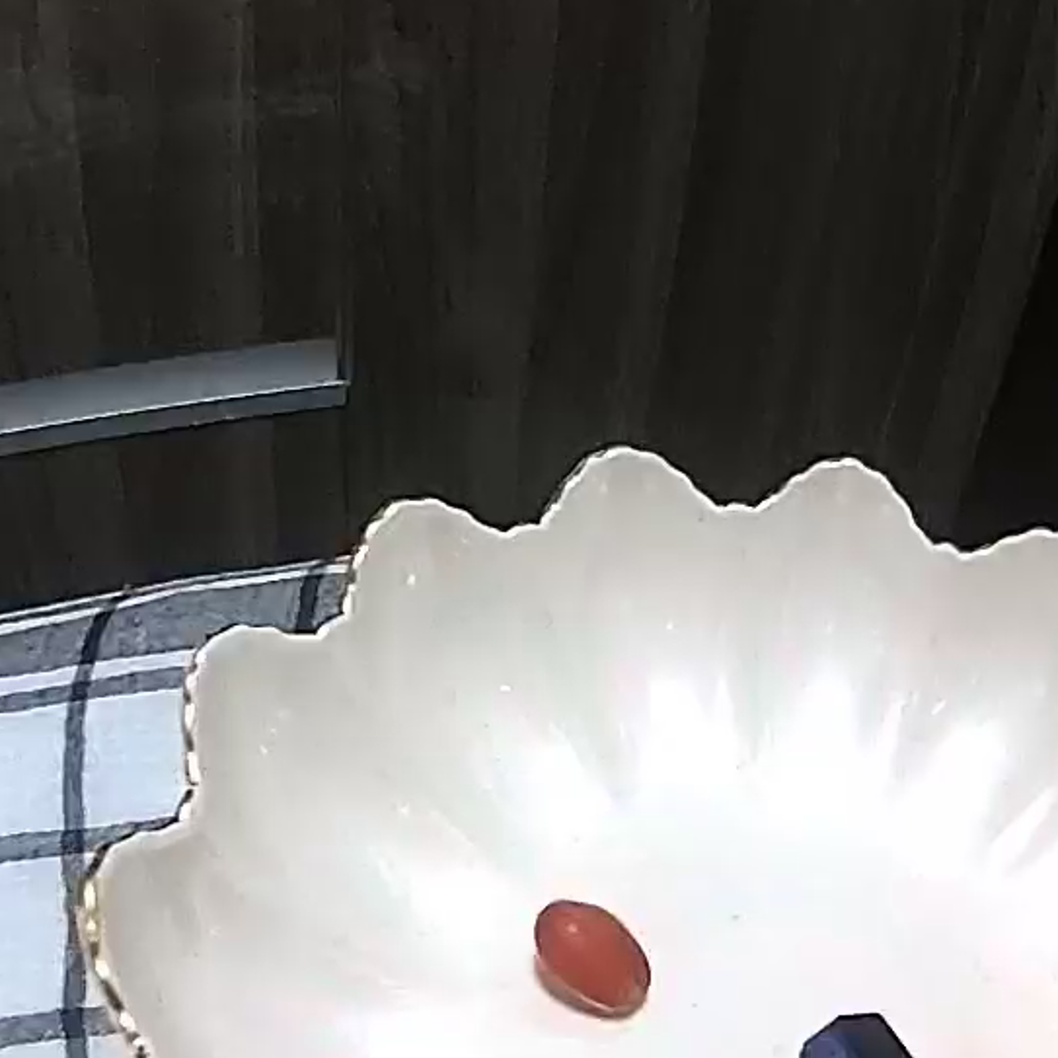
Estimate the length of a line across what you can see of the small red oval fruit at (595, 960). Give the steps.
Actual size ≈ 2.8 cm
Opposite edges: (535, 937), (649, 982)
Size in the image = √((649 − 535)² + (982 − 937)²) = 123 px
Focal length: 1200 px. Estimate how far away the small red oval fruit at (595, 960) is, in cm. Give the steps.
Depth = focal length × actual size / size in the image = 1200 × 2.8 / 123 = 27.3 cm
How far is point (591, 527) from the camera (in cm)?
30.3
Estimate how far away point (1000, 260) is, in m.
0.614
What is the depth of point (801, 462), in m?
0.721
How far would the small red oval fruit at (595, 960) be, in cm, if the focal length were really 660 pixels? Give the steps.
Depth = focal length × actual size / size in the image = 660 × 2.8 / 123 = 15.0 cm
